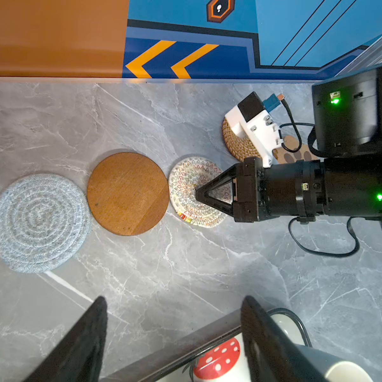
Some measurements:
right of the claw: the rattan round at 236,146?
Yes
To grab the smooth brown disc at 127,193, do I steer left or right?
Left
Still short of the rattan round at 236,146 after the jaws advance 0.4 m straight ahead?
No
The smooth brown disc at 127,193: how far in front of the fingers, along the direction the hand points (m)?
Approx. 0.192 m
